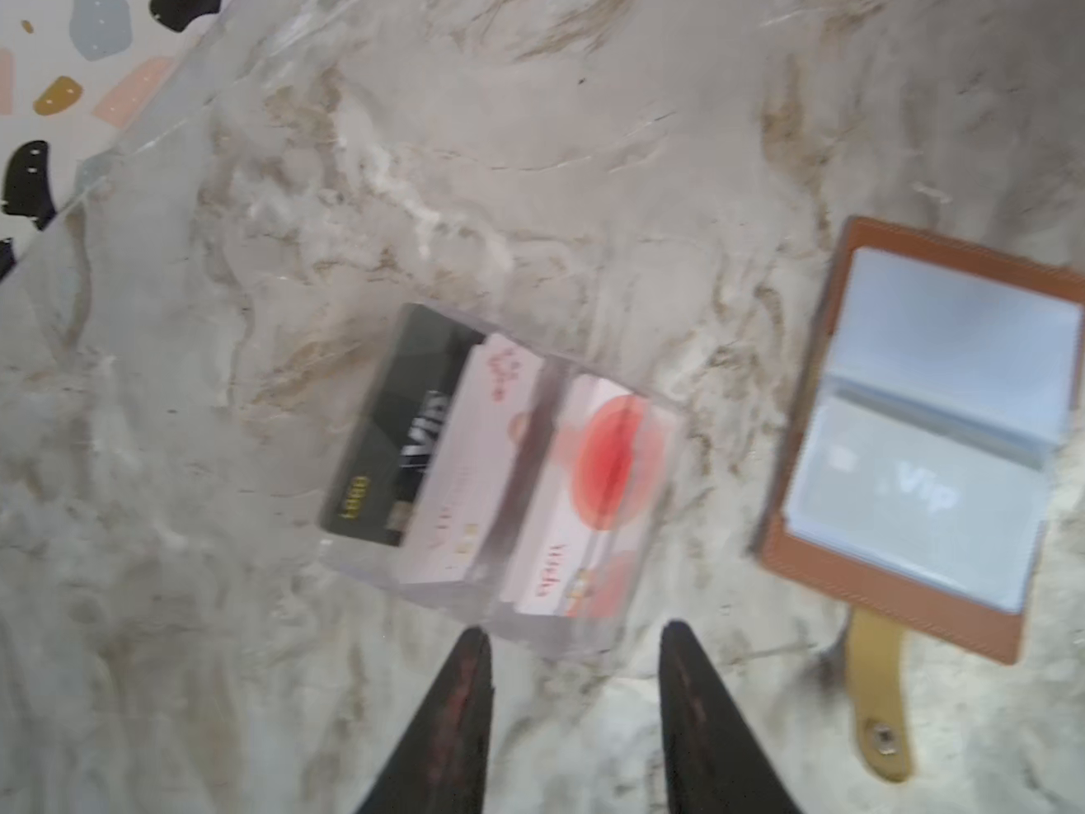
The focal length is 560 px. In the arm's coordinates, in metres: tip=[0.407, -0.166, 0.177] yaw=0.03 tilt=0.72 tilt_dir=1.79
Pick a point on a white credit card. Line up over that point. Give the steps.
White credit card: at (487, 420)
Going straight down, the gripper lands at: (625, 558)
Gap right in the picture ≈ -0.049 m
Gap up in the picture ≈ 0.052 m
Picture right, in the arm's axes = (cos(yaw), sin(yaw)) = (cos(0.03), sin(0.03)) = (1.000, 0.030)
Picture up, in the arm's axes = (-sin(yaw), cos(yaw)) = (-0.030, 1.000)
Move = gap right · picture right + gap up · picture up = -0.049 · (1.000, 0.030) + 0.052 · (-0.030, 1.000) = (-0.051, 0.051) m
Target = tip + move = (0.407, -0.166) + (-0.051, 0.051) = (0.356, -0.115) m
Length of the move = √((-0.051)² + 0.051²) = 0.072 m
Lined up before the move (within 0.02 m)? 0.072 ≥ 0.02, so no
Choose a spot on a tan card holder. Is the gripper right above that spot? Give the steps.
Tan card holder: at (927, 609)
Going straight down, the gripper lands at: (625, 558)
Gap right in the picture ≈ 0.122 m
Gap up in the picture ≈ -0.019 m
Picture right, in the arm's axes = (cos(yaw), sin(yaw)) = (cos(0.03), sin(0.03)) = (1.000, 0.030)
Picture up, in the arm's axes = (-sin(yaw), cos(yaw)) = (-0.030, 1.000)
Move = gap right · picture right + gap up · picture up = 0.122 · (1.000, 0.030) + (-0.019) · (-0.030, 1.000) = (0.123, -0.015) m
Target = tip + move = (0.407, -0.166) + (0.123, -0.015) = (0.530, -0.181) m
Length of the move = √(0.123² + (-0.015)²) = 0.124 m
Lined up (within 0.02 m)? 0.124 ≥ 0.02, so no
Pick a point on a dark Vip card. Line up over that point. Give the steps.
Dark Vip card: at (394, 440)
Going straight down, the gripper lands at: (625, 558)
Gap right in the picture ≈ -0.085 m
Gap up in the picture ≈ 0.044 m
Picture right, in the arm's axes = (cos(yaw), sin(yaw)) = (cos(0.03), sin(0.03)) = (1.000, 0.030)
Picture up, in the arm's axes = (-sin(yaw), cos(yaw)) = (-0.030, 1.000)
Move = gap right · picture right + gap up · picture up = -0.085 · (1.000, 0.030) + 0.044 · (-0.030, 1.000) = (-0.086, 0.041) m
Target = tip + move = (0.407, -0.166) + (-0.086, 0.041) = (0.321, -0.125) m
Length of the move = √((-0.086)² + 0.041²) = 0.095 m
Lined up before the move (within 0.02 m)? 0.095 ≥ 0.02, so no
